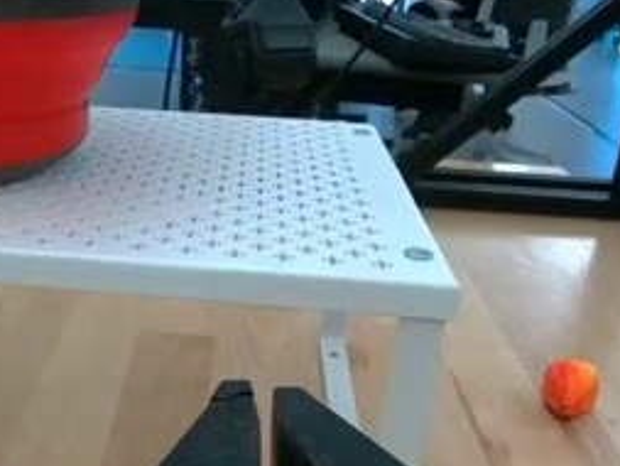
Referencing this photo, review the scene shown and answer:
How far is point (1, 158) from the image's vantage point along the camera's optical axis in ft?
0.96

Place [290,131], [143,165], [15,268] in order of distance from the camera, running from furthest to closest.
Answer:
[290,131]
[143,165]
[15,268]

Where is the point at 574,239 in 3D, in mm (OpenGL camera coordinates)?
(225, -7, -731)

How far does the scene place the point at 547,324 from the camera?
56.0 cm

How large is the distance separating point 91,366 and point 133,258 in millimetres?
214

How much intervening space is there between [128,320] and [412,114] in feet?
2.63

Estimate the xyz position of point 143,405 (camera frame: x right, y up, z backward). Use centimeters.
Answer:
(-8.9, -9.2, -41.1)

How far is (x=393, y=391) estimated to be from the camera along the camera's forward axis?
27.4 centimetres

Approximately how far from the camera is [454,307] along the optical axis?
10.13 inches

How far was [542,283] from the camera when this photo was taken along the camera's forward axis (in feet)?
2.05

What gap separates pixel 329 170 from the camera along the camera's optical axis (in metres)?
0.37

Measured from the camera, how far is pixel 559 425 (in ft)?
1.45

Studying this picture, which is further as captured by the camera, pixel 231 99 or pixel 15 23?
pixel 231 99

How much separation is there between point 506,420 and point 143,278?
0.857 feet

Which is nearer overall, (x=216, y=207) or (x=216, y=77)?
(x=216, y=207)

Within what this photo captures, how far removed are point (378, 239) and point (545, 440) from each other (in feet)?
0.65

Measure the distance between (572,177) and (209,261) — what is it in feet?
2.07

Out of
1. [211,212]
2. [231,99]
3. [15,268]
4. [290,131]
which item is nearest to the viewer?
[15,268]

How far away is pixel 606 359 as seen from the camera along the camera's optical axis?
0.52m

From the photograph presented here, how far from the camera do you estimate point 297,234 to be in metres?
0.28

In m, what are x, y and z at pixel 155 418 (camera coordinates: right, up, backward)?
(-0.081, -0.097, -0.403)

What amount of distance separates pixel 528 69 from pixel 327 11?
0.72 metres

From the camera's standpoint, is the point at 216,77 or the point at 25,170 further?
the point at 216,77
